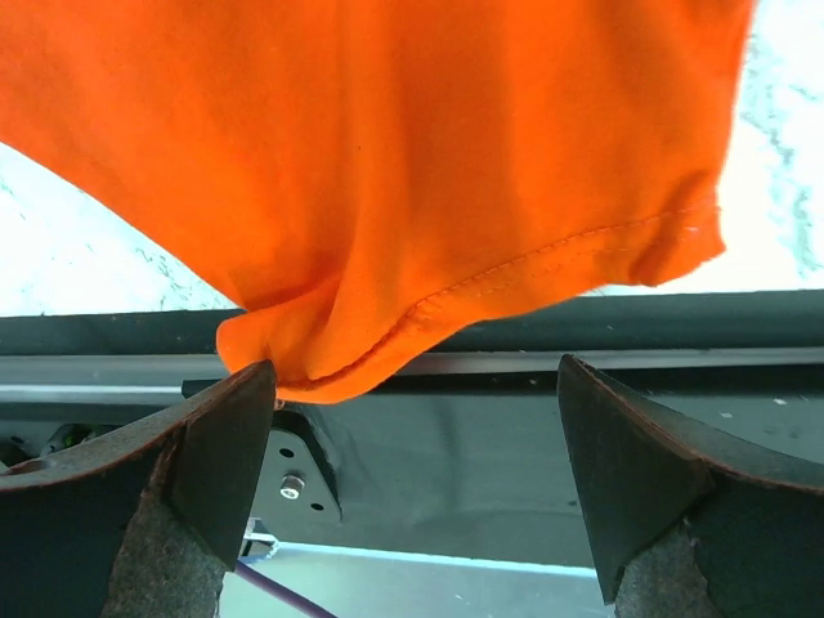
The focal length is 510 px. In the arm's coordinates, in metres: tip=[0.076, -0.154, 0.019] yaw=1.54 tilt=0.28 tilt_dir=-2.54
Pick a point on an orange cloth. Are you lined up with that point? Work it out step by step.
Orange cloth: at (388, 174)
Where the gripper would land: (415, 366)
Offset right in the picture ≈ -0.007 m
Offset up in the picture ≈ 0.058 m
Picture right, in the arm's axes = (cos(yaw), sin(yaw)) = (cos(1.54), sin(1.54)) = (0.031, 1.000)
Picture up, in the arm's axes = (-sin(yaw), cos(yaw)) = (-1.000, 0.031)
Move = offset right × picture right + offset up × picture up = -0.007 × (0.031, 1.000) + 0.058 × (-1.000, 0.031) = (-0.058, -0.005) m
New position = tip + move = (0.076, -0.154) + (-0.058, -0.005) = (0.018, -0.159) m
Distance to move = √((-0.058)² + (-0.005)²) = 0.058 m
Lined up (within 0.02 m)? 0.058 ≥ 0.02, so no
